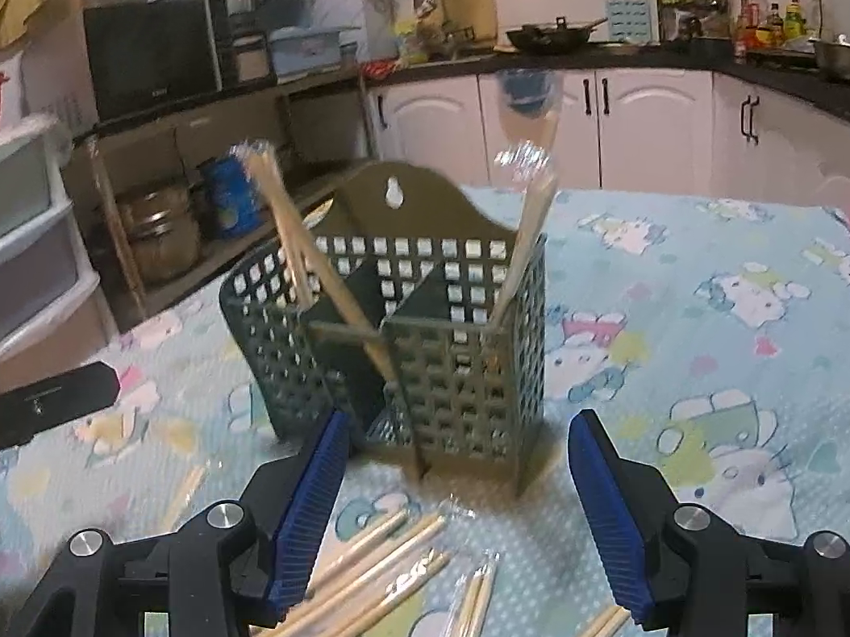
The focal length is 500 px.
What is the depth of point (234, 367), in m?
0.395
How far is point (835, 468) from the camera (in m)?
0.215
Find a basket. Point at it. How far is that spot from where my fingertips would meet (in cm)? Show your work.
Where the fingertips would meet: pixel (462, 434), depth ≈ 12.9 cm
Basket: pixel (423, 264), depth ≈ 29.3 cm
Forward = object depth − fingertip depth = 29.3 − 12.9 = 16.4 cm
Right of the fingertips ≈ -2.1 cm
Down from the fingertips ≈ -5.6 cm
Distance = √(forward² + right² + down²) = √(16.4² + (-2.1)² + (-5.6)²) = 17.5 cm
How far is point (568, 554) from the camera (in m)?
0.215
